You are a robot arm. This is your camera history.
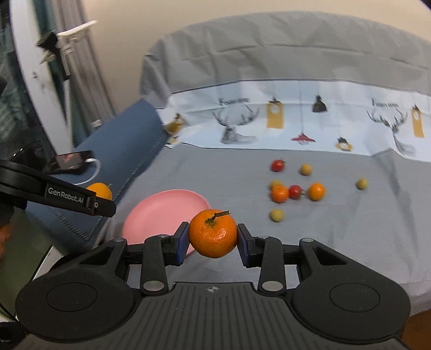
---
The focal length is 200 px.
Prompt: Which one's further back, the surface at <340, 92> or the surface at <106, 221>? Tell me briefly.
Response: The surface at <340, 92>, by depth.

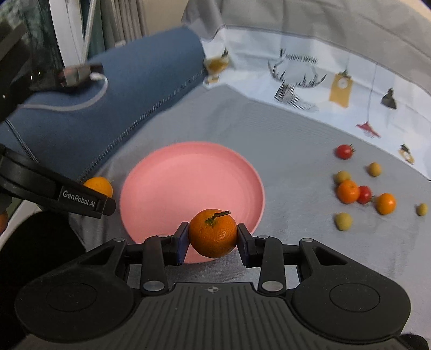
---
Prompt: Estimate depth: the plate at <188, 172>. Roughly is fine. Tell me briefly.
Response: Somewhere near 313 mm.

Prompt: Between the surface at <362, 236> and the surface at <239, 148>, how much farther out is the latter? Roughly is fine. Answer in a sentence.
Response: The gap is 123 mm.

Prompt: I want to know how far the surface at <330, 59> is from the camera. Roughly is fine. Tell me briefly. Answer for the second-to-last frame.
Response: Close to 539 mm.

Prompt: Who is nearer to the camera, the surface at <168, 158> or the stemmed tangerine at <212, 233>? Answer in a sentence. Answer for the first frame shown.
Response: The stemmed tangerine at <212, 233> is in front.

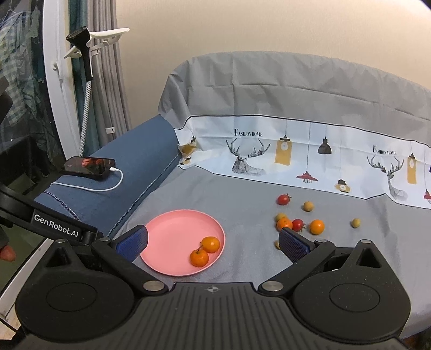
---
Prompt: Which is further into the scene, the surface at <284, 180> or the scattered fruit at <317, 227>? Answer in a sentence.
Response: The surface at <284, 180> is further.

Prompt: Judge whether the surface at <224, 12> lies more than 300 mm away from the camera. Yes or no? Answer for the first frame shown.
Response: yes

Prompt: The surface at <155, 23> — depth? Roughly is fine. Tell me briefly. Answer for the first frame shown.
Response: 716 mm, roughly.

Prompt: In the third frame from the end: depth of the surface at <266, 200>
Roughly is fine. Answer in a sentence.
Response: The surface at <266, 200> sits about 441 mm away.

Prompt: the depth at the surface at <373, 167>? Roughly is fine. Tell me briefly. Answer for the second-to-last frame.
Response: Looks like 308 mm.

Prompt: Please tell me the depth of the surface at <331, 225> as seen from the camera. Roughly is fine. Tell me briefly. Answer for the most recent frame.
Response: Roughly 470 mm from the viewpoint.

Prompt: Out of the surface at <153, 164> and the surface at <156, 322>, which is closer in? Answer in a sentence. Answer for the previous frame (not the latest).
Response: The surface at <156, 322> is nearer.

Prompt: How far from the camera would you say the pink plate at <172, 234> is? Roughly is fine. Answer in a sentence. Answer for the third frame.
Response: The camera is 470 mm from the pink plate at <172, 234>.

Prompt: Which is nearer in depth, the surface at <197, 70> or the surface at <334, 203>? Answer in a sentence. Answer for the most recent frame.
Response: The closer one is the surface at <334, 203>.

